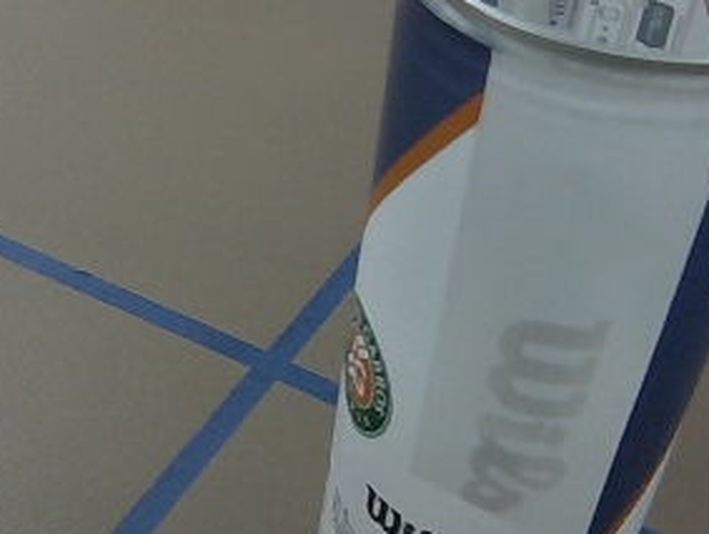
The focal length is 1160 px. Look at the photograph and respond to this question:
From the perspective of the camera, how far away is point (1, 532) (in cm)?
34.4

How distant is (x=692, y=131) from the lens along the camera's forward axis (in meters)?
0.183

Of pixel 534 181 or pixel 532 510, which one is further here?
pixel 532 510

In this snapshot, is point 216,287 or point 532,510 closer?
point 532,510

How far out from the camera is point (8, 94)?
0.519 m

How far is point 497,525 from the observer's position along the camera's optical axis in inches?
9.56

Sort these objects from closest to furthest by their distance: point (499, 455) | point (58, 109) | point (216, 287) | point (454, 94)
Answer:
point (454, 94)
point (499, 455)
point (216, 287)
point (58, 109)

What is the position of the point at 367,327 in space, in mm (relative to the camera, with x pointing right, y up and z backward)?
(2, -12, -239)

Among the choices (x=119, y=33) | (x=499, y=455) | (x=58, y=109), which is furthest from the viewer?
(x=119, y=33)

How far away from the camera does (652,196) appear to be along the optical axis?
191 mm

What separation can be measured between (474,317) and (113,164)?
0.307 m

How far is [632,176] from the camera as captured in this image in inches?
7.40

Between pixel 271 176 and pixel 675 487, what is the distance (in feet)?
0.675

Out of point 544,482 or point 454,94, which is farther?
point 544,482

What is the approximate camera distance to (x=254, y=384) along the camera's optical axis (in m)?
0.402

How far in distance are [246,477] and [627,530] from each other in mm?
145

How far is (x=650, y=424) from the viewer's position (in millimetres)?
231

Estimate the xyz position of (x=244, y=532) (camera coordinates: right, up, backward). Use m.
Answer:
(-0.033, -0.080, -0.355)

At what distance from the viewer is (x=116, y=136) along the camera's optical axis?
503mm

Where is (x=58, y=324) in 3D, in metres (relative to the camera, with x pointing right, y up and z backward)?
(-0.105, -0.020, -0.412)

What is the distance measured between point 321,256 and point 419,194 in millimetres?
251

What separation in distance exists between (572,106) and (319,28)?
0.431m
